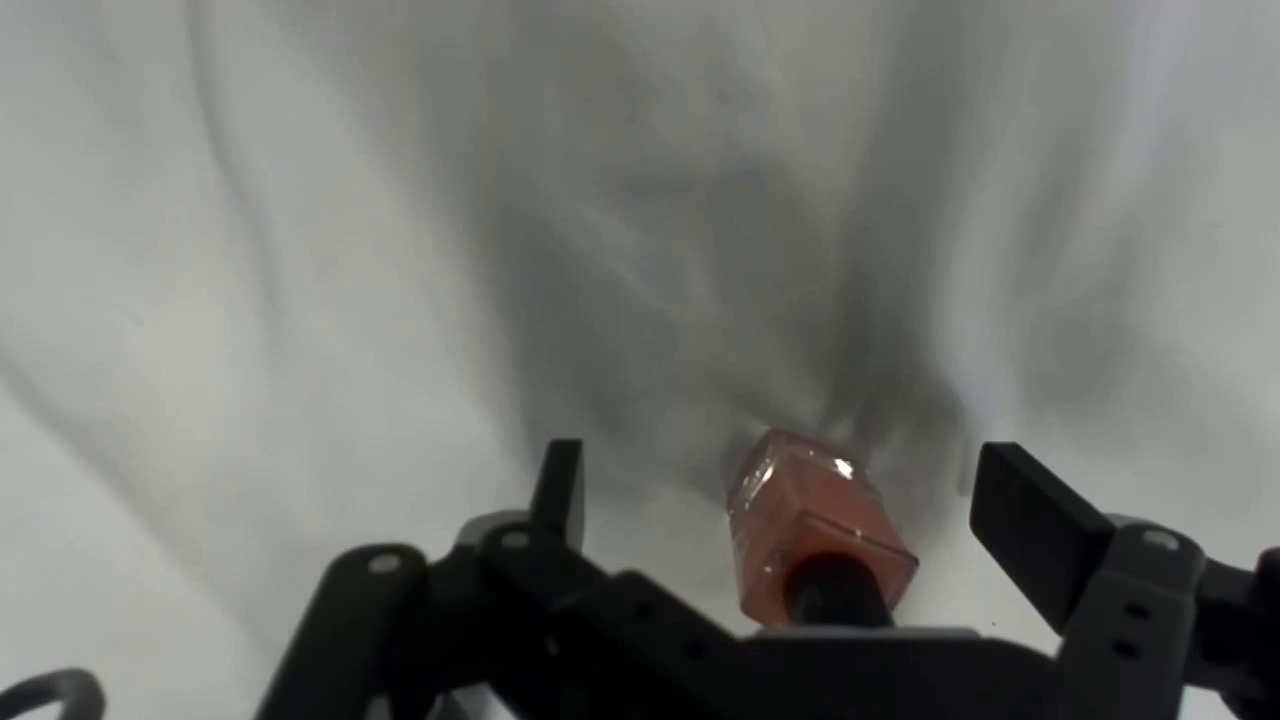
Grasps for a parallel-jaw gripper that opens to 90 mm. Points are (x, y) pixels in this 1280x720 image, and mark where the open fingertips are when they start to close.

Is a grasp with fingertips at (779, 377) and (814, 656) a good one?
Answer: Yes

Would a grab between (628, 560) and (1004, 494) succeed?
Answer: Yes

